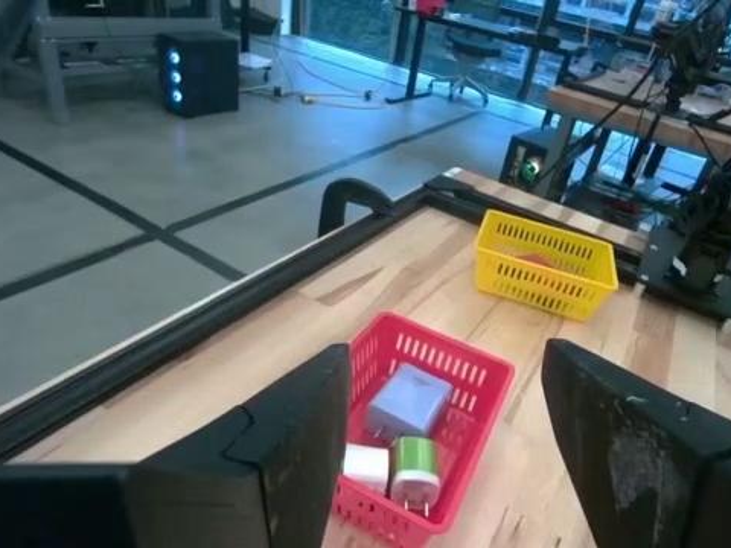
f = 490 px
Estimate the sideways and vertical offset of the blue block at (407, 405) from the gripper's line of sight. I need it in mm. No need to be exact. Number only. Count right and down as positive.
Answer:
-12, 151
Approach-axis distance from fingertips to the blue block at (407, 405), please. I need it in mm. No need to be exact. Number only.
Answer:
205
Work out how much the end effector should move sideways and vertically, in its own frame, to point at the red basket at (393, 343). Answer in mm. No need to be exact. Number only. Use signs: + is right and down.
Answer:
-23, 129
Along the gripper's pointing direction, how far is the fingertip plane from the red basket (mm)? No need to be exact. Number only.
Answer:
260
